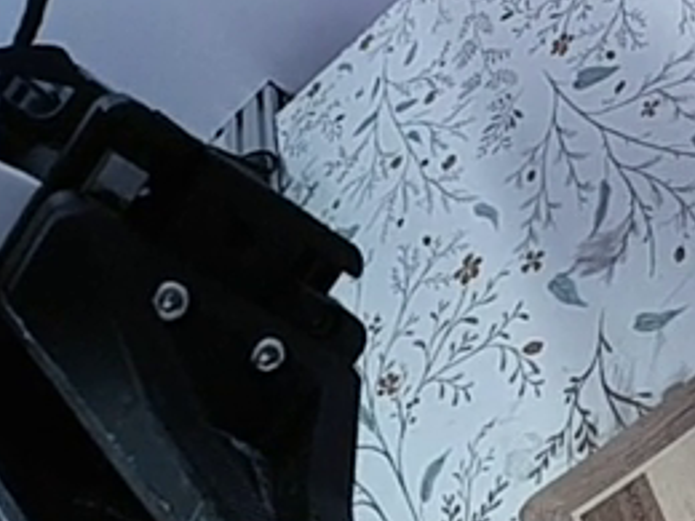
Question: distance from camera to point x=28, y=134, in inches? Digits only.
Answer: 10.3

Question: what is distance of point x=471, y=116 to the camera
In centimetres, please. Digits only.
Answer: 58.9

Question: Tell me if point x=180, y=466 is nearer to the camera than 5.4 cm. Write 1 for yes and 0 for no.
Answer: 0

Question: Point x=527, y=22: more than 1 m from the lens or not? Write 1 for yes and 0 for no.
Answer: 0

